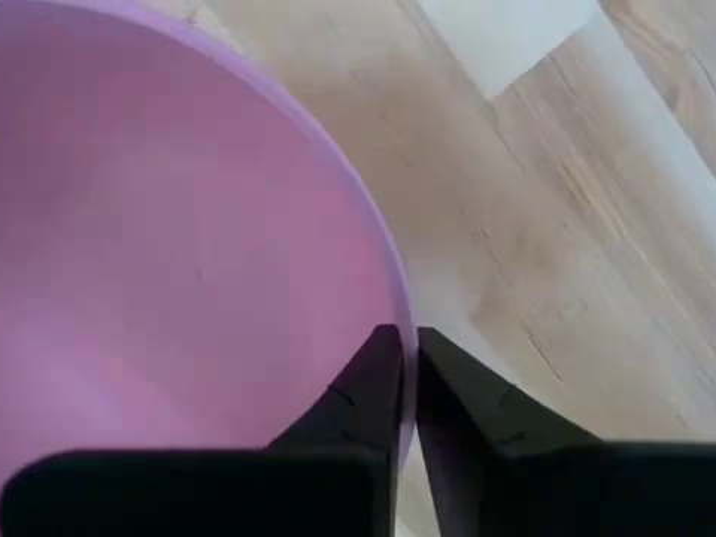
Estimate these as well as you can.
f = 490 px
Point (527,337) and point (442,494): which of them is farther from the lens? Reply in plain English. Point (527,337) is farther.
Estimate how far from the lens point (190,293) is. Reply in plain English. Close to 14.4 cm.
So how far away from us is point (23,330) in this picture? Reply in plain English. Roughly 14.4 cm from the viewpoint.
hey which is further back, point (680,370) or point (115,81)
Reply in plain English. Probably point (680,370).
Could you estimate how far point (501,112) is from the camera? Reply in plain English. 16.1 cm.
